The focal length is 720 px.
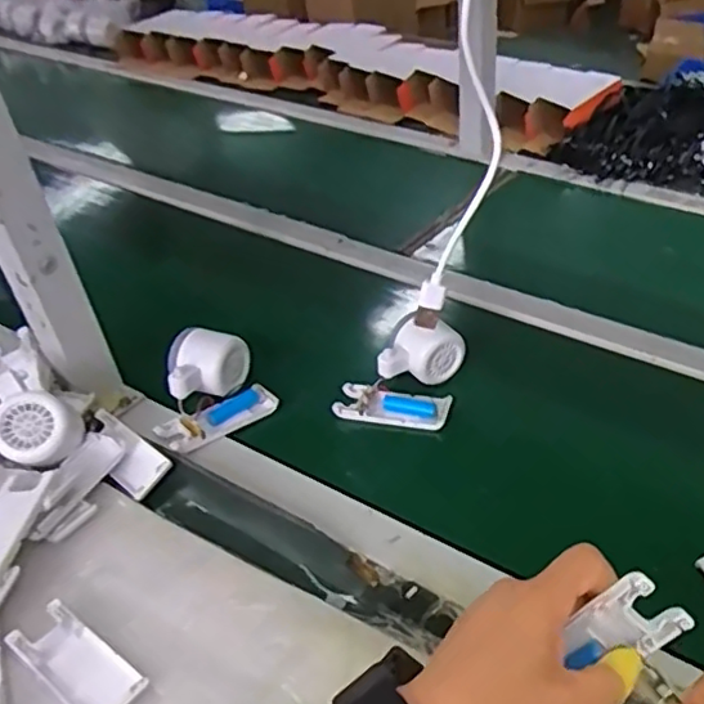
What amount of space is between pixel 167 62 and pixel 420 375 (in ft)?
3.70

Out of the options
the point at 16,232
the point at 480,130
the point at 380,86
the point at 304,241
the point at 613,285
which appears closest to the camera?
the point at 16,232

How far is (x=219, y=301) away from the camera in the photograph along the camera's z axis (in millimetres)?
890

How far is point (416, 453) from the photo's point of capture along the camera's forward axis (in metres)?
0.78

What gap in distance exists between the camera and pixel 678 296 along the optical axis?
31.76 inches

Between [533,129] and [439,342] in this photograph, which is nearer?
[439,342]

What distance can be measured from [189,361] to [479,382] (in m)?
0.29

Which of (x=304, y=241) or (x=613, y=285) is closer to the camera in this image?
(x=613, y=285)

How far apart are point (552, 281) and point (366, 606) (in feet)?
1.54

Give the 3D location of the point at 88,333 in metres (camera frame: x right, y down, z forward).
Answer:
(-0.234, -0.014, 0.712)

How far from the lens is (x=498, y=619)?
321 millimetres

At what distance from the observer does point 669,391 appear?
738 mm

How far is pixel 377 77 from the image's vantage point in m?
1.27

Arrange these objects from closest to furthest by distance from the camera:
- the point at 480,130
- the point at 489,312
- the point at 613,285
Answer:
the point at 489,312
the point at 613,285
the point at 480,130

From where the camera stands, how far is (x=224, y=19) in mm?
1601

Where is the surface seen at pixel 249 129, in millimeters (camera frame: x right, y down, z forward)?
(-228, -523, 1812)

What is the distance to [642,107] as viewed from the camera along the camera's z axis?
114.6 cm

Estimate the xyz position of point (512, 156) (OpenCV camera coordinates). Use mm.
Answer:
(252, -300, 1107)

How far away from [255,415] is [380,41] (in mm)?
1011

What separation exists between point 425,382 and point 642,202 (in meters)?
0.49

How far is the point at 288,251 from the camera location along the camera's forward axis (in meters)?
0.93

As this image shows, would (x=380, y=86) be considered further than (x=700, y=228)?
Yes

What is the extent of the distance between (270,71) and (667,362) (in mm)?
1016
